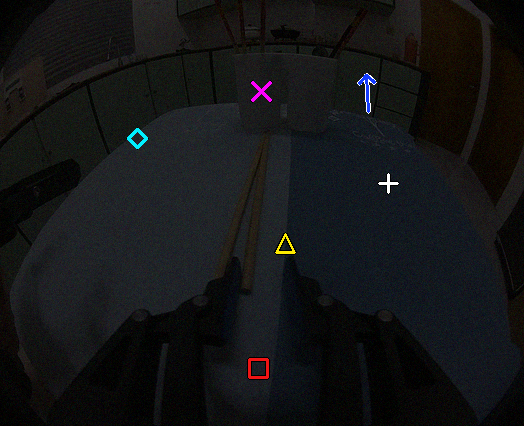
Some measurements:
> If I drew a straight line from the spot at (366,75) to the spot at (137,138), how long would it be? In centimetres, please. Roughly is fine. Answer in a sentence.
The spot at (366,75) and the spot at (137,138) are 176 centimetres apart.
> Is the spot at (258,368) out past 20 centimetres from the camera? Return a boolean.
false
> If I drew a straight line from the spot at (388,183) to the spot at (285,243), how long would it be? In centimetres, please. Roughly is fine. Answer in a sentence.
The segment joining the spot at (388,183) and the spot at (285,243) has a length of 15 centimetres.
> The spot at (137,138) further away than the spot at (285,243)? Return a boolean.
true
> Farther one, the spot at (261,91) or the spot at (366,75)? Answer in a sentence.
Of the spot at (261,91) and the spot at (366,75), the more distant from the viewpoint is the spot at (366,75).
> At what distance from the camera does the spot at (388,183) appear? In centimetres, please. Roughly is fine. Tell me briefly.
The spot at (388,183) is at a depth of 19 centimetres.
